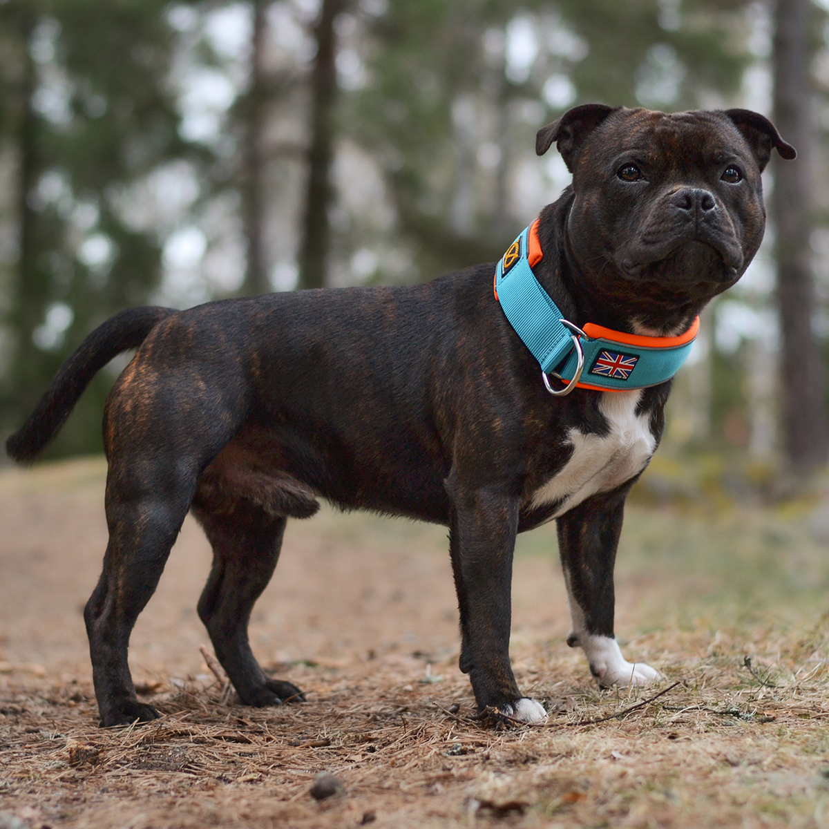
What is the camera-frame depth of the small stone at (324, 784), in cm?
244.3
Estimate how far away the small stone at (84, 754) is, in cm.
295.3
